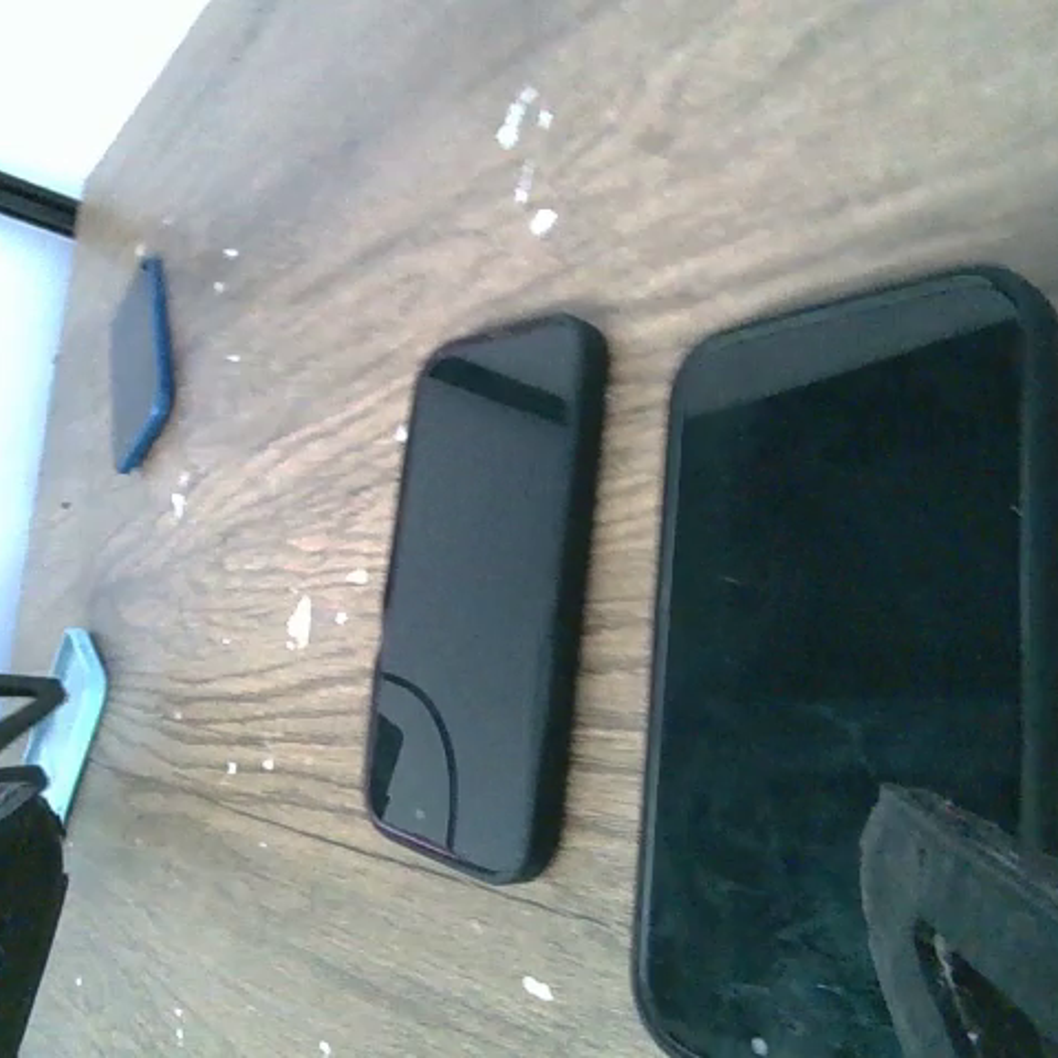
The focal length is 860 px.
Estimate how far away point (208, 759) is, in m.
0.385
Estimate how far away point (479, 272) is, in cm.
28.3
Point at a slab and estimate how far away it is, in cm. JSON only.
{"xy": [849, 662], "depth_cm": 15.4}
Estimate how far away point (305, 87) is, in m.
0.425
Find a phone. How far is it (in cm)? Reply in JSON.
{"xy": [486, 596], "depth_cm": 23.5}
